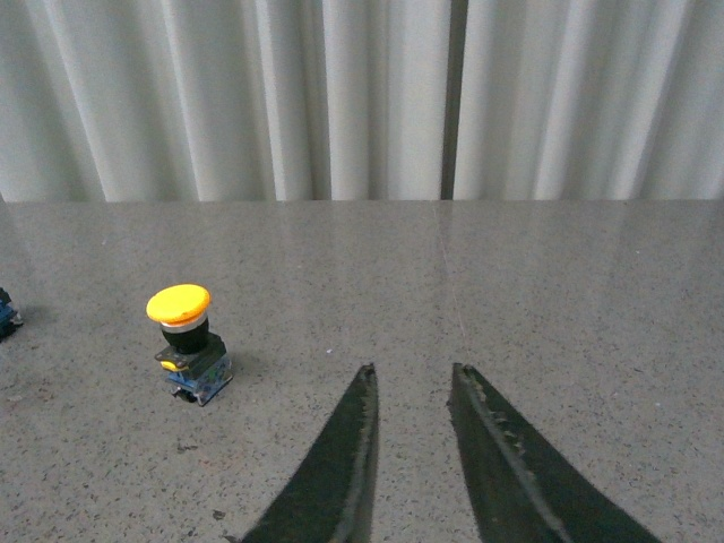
The yellow button at (187, 341), relative to the gripper: left side or right side? Reply in plain English. For alignment with the yellow button at (187, 341), the direction of travel is left.
Along the line the hand is pointing, how far ahead of the fingertips does the yellow button at (187, 341) lie? Reply in plain English. To be level with the yellow button at (187, 341), the gripper must still advance 15.6 cm.
